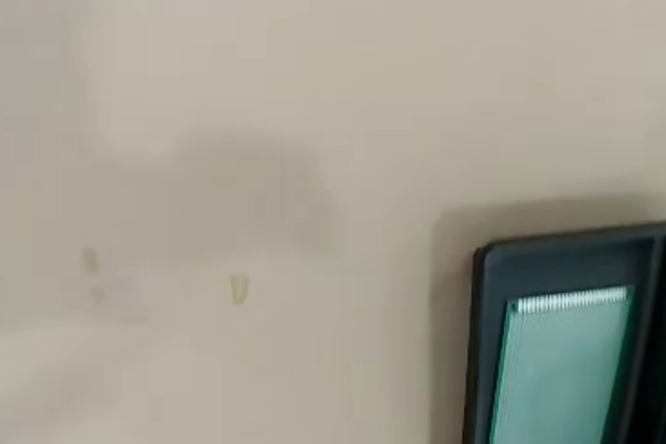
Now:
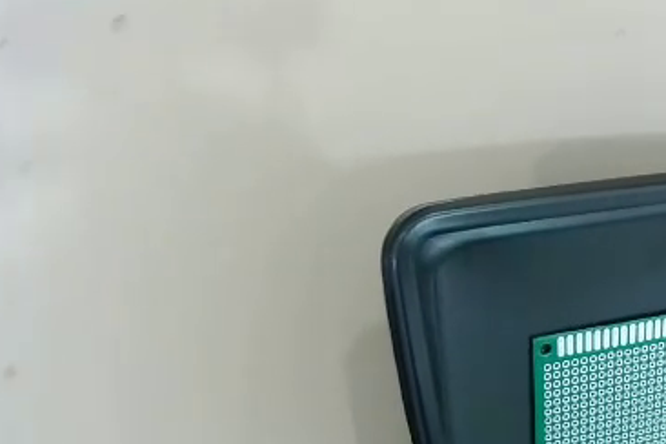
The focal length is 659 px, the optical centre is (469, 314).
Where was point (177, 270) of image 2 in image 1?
out of view
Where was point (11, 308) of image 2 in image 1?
out of view
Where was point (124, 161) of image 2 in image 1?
out of view
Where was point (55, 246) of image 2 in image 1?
out of view
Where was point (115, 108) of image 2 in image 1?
out of view
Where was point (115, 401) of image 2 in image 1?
out of view
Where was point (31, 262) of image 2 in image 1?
out of view
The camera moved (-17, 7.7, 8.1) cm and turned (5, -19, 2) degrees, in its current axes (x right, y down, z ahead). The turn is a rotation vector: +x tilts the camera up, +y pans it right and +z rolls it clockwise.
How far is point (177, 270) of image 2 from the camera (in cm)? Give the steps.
Match in image 1: out of view, so can't triangulate
Depth ≈ 14.5 cm
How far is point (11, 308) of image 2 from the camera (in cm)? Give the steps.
Match in image 1: out of view, so can't triangulate
Depth ≈ 13.9 cm
